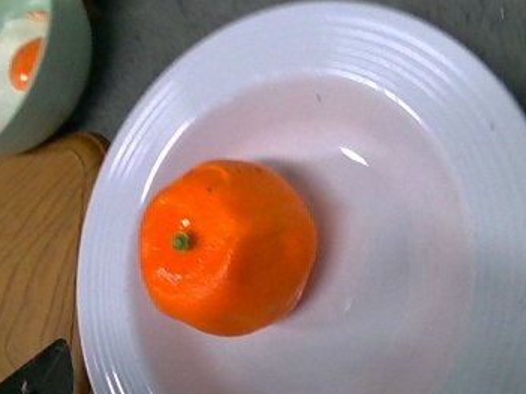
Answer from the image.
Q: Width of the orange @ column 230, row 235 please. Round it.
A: Close to 7 cm.
